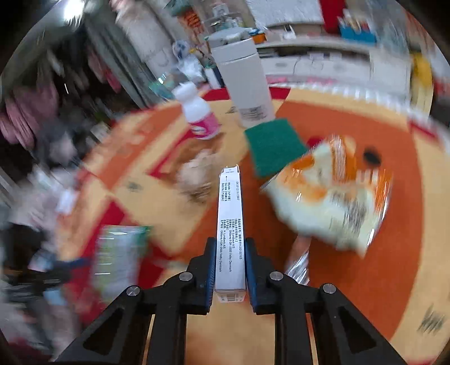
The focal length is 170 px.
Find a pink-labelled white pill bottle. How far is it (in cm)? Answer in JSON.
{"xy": [198, 112], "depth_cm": 26.8}
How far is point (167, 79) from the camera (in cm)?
179.8
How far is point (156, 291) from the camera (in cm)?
6.8
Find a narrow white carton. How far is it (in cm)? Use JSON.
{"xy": [229, 225], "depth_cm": 12.1}
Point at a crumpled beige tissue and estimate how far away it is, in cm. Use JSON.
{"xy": [194, 177], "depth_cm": 20.1}
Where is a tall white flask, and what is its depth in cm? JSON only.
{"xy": [247, 84], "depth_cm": 20.6}
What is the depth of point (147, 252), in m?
0.216
